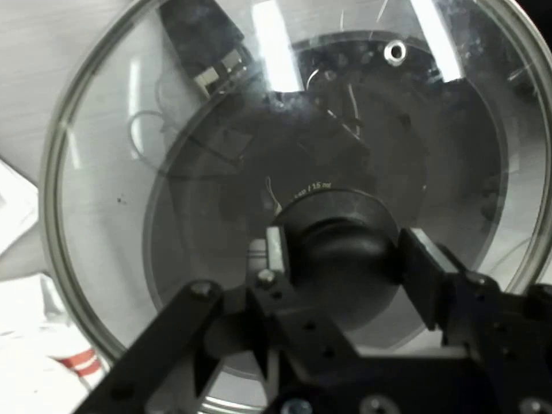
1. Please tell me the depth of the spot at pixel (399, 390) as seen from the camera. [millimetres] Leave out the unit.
85
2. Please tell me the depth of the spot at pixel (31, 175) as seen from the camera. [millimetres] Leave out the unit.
303
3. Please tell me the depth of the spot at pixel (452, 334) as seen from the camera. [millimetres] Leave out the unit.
114
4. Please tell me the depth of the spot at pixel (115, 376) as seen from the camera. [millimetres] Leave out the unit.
87
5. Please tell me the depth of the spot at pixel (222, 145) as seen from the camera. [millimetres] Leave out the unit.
213
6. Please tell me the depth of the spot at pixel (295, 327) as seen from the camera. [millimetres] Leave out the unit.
97
